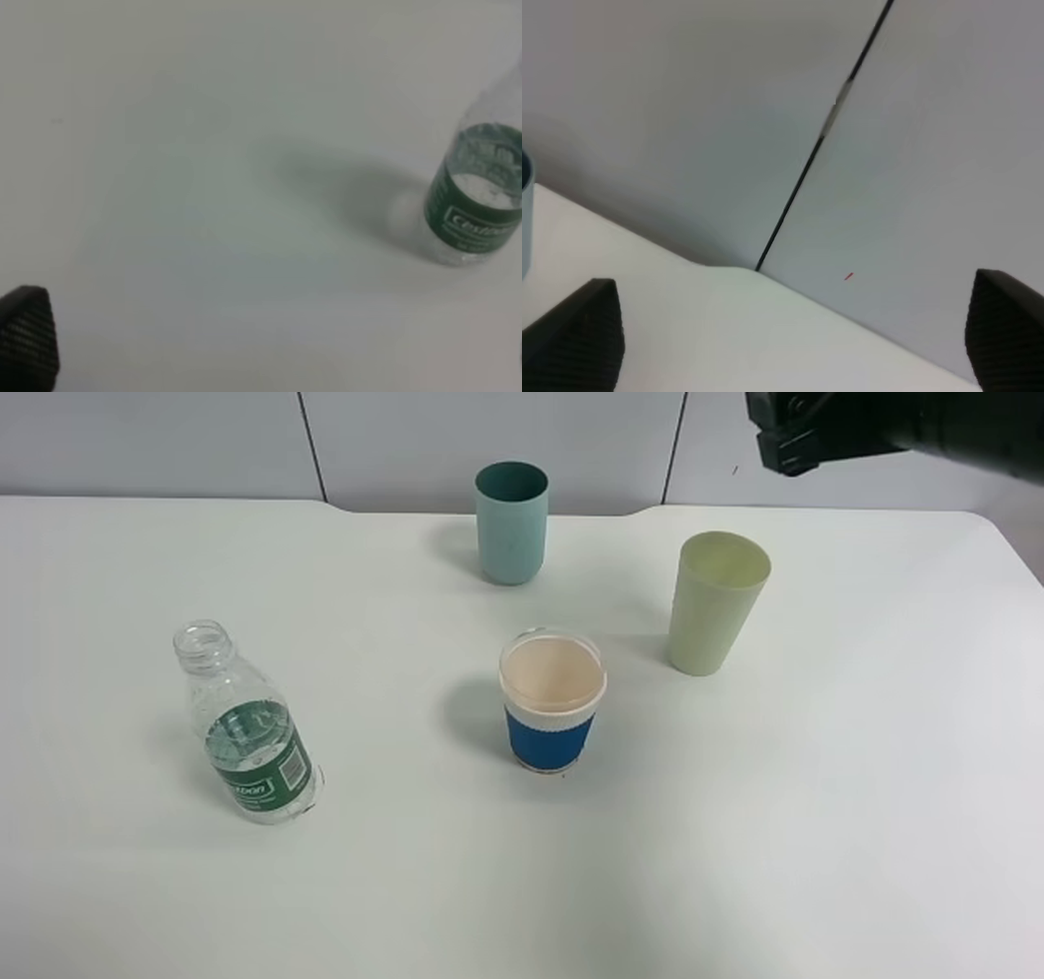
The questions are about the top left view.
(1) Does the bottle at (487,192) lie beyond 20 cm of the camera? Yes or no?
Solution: Yes.
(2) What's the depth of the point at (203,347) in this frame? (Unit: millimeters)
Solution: 359 mm.
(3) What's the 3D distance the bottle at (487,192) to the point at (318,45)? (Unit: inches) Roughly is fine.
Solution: 10 in.
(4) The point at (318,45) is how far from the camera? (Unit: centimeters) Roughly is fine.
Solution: 54 cm.
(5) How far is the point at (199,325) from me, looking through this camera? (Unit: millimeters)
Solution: 367 mm.
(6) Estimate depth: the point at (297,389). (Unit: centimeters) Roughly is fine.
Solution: 34 cm.
